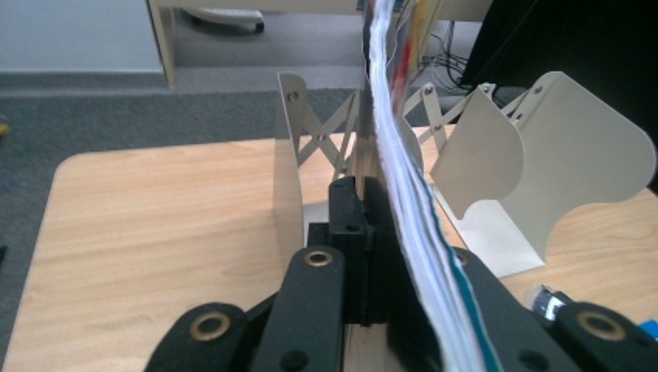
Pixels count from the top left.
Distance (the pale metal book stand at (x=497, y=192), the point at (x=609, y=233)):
10 inches
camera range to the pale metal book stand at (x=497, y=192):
13 inches
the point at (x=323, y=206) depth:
15 inches
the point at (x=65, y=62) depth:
51 inches
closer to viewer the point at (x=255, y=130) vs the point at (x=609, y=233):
the point at (x=609, y=233)
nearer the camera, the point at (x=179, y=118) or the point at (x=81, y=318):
the point at (x=81, y=318)
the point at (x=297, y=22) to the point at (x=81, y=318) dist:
82 inches
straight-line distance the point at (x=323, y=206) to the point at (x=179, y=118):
45 inches
